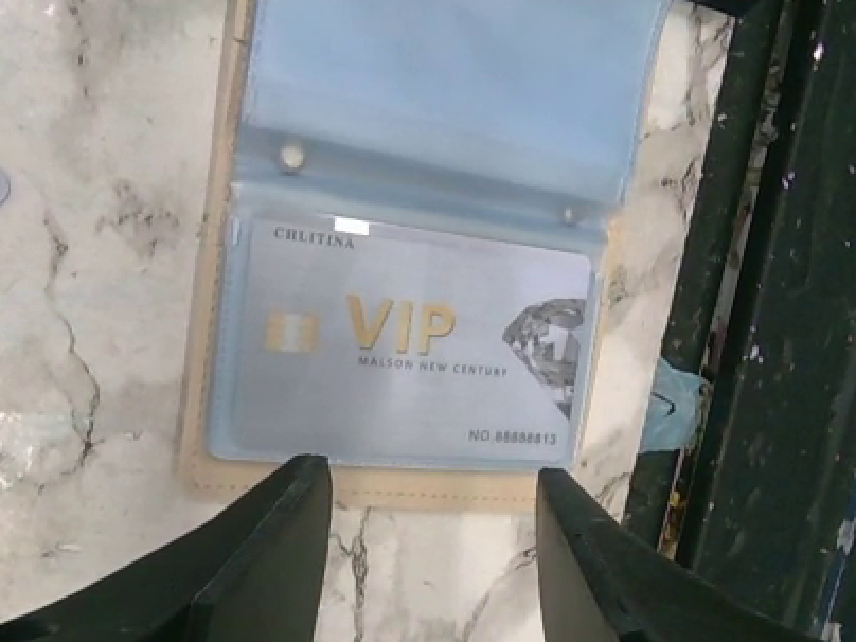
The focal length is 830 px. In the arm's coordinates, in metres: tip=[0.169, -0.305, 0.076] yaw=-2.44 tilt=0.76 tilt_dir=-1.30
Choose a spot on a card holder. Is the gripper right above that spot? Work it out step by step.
Card holder: pixel (443, 45)
Spot straight below the gripper: (354, 426)
Gap right in the picture ≈ 0.023 m
Gap up in the picture ≈ 0.086 m
Picture right, in the arm's axes = (cos(yaw), sin(yaw)) = (cos(-2.44), sin(-2.44)) = (-0.764, -0.645)
Picture up, in the arm's axes = (-sin(yaw), cos(yaw)) = (0.645, -0.764)
Move = gap right × picture right + gap up × picture up = 0.023 × (-0.764, -0.645) + 0.086 × (0.645, -0.764) = (0.038, -0.081) m
Target = tip + move = (0.169, -0.305) + (0.038, -0.081) = (0.207, -0.386) m
Distance to move = √(0.038² + (-0.081)²) = 0.089 m
Lined up (within 0.02 m)? 0.089 ≥ 0.02, so no
